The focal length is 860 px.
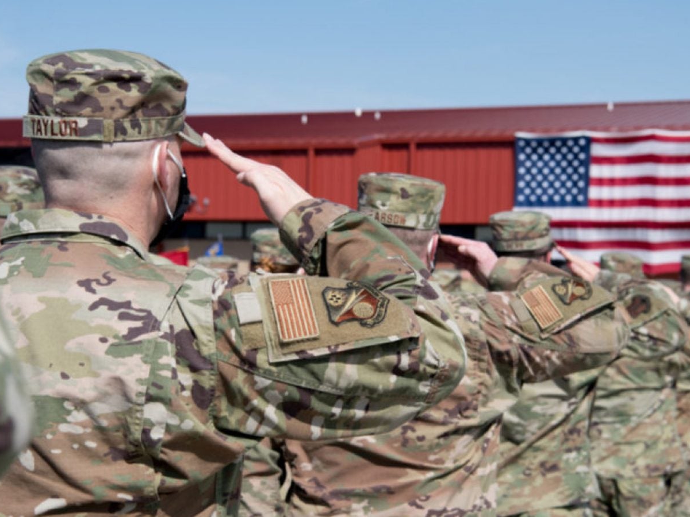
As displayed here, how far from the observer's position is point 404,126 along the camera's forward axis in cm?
2120

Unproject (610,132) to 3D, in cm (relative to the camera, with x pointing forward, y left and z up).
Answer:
(1674, -519, 246)

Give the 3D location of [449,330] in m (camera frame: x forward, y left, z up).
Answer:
(1.73, -0.21, -0.14)

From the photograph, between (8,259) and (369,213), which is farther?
(369,213)

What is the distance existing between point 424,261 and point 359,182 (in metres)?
0.48

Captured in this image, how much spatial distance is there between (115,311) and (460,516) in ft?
5.95

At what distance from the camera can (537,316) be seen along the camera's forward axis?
290 cm

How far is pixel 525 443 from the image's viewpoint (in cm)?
425

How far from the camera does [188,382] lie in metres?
1.53

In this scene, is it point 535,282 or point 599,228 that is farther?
point 599,228

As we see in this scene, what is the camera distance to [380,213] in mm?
3251

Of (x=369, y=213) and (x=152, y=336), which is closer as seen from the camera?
(x=152, y=336)

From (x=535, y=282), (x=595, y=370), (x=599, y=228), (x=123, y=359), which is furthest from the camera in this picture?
(x=599, y=228)

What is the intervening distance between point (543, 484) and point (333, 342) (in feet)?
9.85

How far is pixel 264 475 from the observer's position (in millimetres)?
3760

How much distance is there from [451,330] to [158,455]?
24.1 inches

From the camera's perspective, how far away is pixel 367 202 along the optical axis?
11.0ft

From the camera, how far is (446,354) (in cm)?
167

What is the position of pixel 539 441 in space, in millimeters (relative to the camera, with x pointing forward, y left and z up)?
(4281, -970, -913)

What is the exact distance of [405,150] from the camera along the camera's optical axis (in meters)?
18.5

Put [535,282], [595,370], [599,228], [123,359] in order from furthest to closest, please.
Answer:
[599,228] > [595,370] > [535,282] > [123,359]

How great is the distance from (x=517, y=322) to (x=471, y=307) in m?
0.17

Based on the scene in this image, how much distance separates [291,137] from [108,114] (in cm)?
1786
